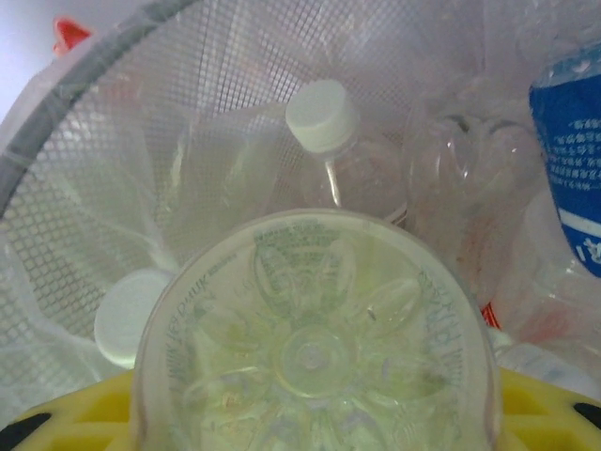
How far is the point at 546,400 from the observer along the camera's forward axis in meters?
0.065

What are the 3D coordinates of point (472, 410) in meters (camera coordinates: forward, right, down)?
(0.063, 0.029, 0.032)

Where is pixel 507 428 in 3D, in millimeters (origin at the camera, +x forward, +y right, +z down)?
(57, 32, 32)

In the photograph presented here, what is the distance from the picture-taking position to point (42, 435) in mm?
59

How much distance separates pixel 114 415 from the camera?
7.3 cm

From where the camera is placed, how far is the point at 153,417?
0.210 feet

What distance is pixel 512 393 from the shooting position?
7.1cm

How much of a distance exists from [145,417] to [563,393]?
7.5cm

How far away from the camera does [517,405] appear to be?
0.071 meters

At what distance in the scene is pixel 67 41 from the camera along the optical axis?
352 mm

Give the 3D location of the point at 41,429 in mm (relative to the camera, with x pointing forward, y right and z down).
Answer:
(60, -43, 34)

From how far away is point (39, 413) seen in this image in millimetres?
64

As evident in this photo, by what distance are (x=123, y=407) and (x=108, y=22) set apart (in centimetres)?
37.7

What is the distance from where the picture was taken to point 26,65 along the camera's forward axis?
375 mm
